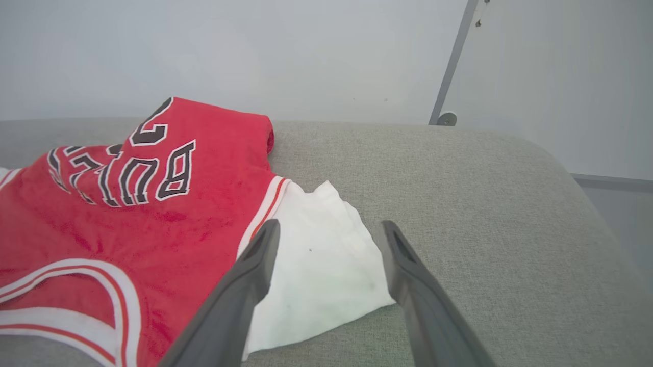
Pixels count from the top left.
Point (318,313) is how far from point (282,254)?
(1) 5.5cm (2) 9.0cm (3) 14.7cm
(1) 5.5cm

How far would I have to move to get from the pale wall at (255,51) to the dark vertical strip at (451,67) in a straight line?
(1) 17.0cm (2) 35.8cm (3) 3.8cm (4) 8.0cm
(2) 35.8cm

Is point (528,216) at a shallower depth than the dark vertical strip at (451,67)?
(1) No (2) Yes
(2) Yes

Which one is deeper in the image, the pale wall at (255,51) or point (433,224)?
(1) the pale wall at (255,51) (2) point (433,224)
(1) the pale wall at (255,51)

Distance of point (578,72) relative to point (528,216)?
(1) 21.7cm (2) 41.7cm
(2) 41.7cm

